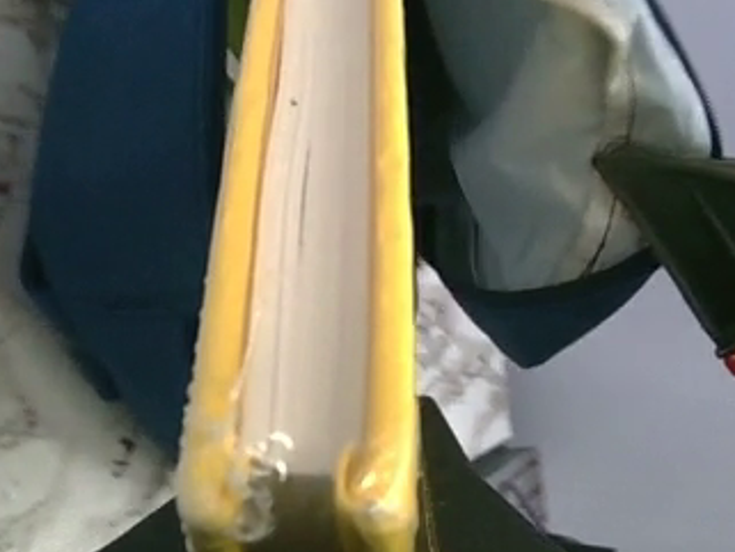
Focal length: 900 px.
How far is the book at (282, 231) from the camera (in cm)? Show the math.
Actual size ≈ 1.4 cm
Opposite edges: (213, 229), (412, 237)
Size in the image = sqrt((412 - 213)^2 + (237 - 229)^2) = 199 px
Distance from the camera = focal length * actual size / size in the image = 900 * 1.4 / 199 = 6.3 cm
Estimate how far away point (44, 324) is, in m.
0.369
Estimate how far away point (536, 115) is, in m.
0.345
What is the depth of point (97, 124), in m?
0.306
